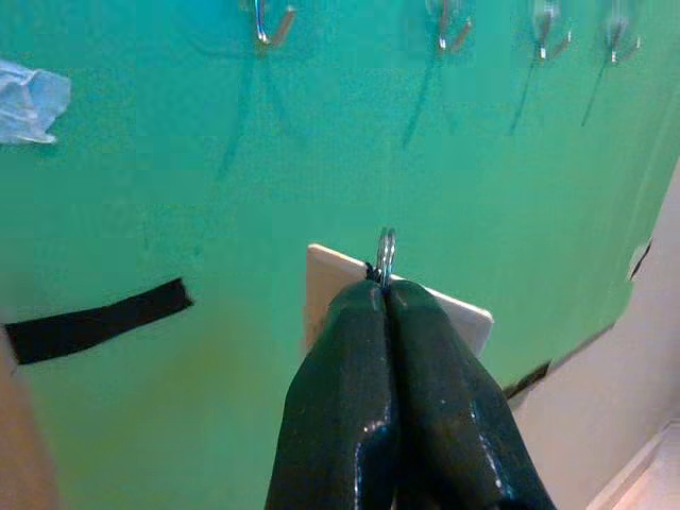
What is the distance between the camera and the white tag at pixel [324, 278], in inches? ~4.7 inches
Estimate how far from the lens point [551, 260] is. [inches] ~14.8 inches
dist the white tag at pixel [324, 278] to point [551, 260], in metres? ~0.320 metres
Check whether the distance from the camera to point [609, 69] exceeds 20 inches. no
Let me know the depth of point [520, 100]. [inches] ~10.6 inches
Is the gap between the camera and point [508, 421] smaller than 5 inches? yes
